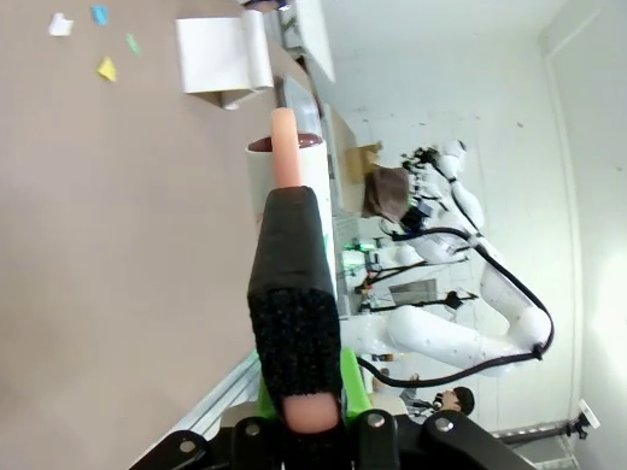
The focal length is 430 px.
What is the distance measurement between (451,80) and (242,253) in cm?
401.1

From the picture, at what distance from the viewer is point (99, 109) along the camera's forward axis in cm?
34.2

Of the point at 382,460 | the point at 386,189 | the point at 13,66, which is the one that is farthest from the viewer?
the point at 386,189

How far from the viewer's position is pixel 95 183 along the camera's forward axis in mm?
331

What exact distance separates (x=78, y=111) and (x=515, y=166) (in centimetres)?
419.3

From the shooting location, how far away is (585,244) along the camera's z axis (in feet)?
11.490

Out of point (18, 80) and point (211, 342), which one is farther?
point (211, 342)

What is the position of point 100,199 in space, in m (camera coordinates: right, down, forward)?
(-0.178, -0.032, 0.335)

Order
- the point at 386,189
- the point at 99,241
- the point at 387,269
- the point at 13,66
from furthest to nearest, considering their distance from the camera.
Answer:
the point at 387,269 → the point at 386,189 → the point at 99,241 → the point at 13,66

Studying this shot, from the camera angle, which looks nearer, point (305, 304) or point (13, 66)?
point (305, 304)

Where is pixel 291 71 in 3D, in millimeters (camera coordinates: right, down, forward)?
(-57, -425, 1079)

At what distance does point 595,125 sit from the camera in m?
3.016

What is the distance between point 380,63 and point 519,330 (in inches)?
146.96

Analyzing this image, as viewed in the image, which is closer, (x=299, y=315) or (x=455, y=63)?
(x=299, y=315)

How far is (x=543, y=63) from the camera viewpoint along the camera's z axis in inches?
146.48

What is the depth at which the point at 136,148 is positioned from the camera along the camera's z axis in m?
0.394

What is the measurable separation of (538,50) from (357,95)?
194.2cm

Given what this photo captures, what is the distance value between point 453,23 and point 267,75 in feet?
12.940

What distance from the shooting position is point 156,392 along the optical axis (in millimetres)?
369

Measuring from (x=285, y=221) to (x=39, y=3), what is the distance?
0.311 m

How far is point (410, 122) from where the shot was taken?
4.150m

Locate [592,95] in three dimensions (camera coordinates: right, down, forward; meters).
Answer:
(2.287, -1.186, 2.961)

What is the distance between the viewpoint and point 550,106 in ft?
12.245
